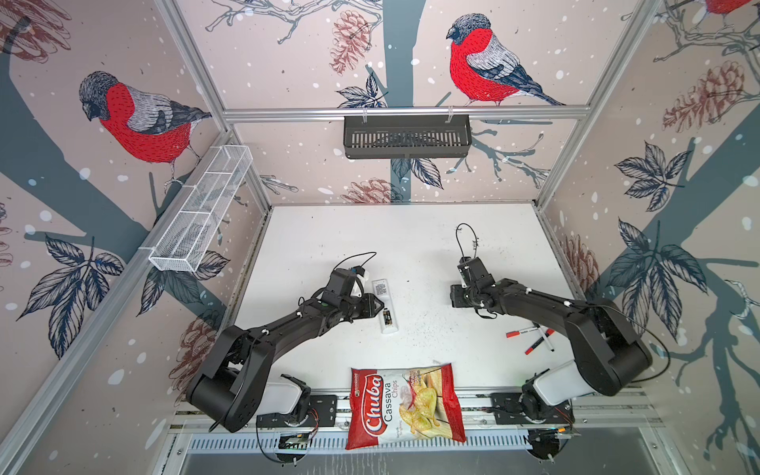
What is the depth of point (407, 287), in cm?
99.3
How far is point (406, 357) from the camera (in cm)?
83.7
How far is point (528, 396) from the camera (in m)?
0.659
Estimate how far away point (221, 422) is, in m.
0.418
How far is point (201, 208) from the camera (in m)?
0.812
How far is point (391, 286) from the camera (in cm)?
98.9
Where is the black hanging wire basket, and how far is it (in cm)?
(411, 136), 109.3 cm
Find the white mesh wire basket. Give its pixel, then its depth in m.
(179, 248), 0.719 m
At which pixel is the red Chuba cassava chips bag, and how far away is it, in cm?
(389, 406), 71.1 cm
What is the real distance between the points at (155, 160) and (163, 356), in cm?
49.5
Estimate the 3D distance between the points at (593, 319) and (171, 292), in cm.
96.5
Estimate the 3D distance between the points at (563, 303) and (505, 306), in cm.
13.4
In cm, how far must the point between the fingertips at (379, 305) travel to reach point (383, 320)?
4.9
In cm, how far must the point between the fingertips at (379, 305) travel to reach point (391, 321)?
6.2
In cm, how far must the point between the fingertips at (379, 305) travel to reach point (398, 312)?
7.9
